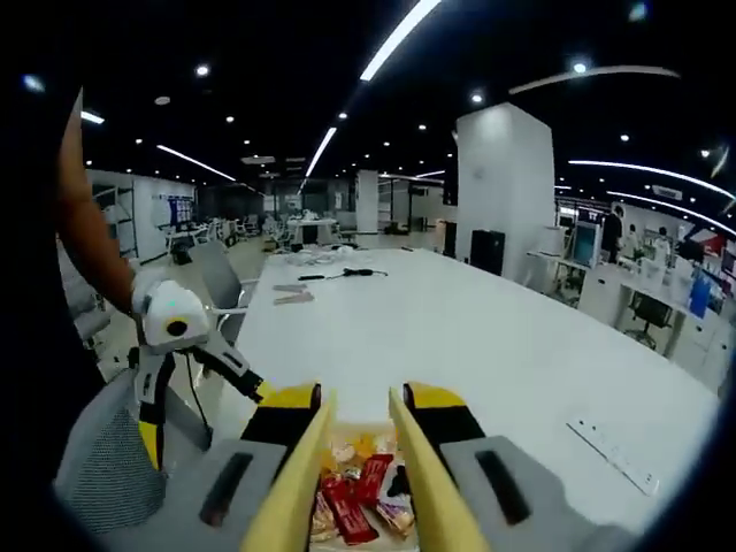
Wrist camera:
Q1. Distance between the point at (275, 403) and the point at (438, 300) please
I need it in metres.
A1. I'd say 0.829 metres.

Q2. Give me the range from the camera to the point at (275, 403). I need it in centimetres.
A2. Looks like 8.3 centimetres.

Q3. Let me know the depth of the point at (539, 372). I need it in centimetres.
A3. It's about 41.9 centimetres away.

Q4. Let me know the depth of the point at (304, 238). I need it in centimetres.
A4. It's roughly 534.2 centimetres from the lens.

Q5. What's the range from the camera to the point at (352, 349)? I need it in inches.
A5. The point at (352, 349) sits about 22.0 inches away.

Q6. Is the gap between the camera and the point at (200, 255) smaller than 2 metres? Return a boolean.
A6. True

